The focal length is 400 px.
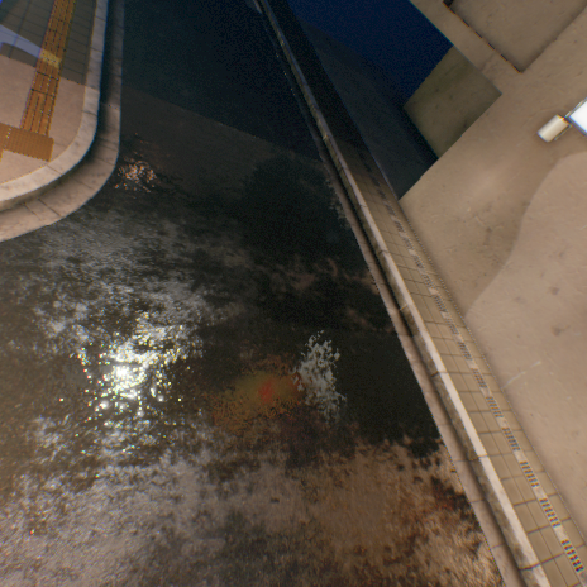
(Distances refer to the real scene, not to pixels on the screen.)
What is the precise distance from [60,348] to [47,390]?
447 mm

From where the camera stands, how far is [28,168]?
4.88 m

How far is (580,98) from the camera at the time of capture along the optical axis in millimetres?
7231

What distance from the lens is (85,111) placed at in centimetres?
604

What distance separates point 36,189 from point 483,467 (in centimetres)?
726

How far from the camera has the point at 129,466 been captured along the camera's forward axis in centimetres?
389

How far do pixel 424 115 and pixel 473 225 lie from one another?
9.40 metres

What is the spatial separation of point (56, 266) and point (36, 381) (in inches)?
55.1

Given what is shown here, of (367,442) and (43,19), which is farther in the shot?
(43,19)

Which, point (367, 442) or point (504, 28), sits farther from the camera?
point (504, 28)

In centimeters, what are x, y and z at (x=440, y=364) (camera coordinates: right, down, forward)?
(258, 123, 725)

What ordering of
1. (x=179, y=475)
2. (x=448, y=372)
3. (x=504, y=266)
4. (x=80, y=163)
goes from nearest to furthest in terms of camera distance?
1. (x=179, y=475)
2. (x=80, y=163)
3. (x=448, y=372)
4. (x=504, y=266)

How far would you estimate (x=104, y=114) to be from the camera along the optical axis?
6557 millimetres

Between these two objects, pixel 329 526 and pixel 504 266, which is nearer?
pixel 329 526

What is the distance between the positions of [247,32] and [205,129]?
7.27 metres

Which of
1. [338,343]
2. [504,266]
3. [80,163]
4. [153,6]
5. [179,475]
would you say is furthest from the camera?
[153,6]

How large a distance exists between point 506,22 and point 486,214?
459 cm

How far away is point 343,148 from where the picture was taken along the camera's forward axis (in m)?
10.8

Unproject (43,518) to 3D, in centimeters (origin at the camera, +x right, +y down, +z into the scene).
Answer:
(-201, 179, 335)

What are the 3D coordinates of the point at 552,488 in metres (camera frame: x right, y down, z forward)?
(4.21, 3.15, 6.91)

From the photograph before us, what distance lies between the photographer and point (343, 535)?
4677mm

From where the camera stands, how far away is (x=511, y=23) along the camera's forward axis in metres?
8.78

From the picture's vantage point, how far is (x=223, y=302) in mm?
5647
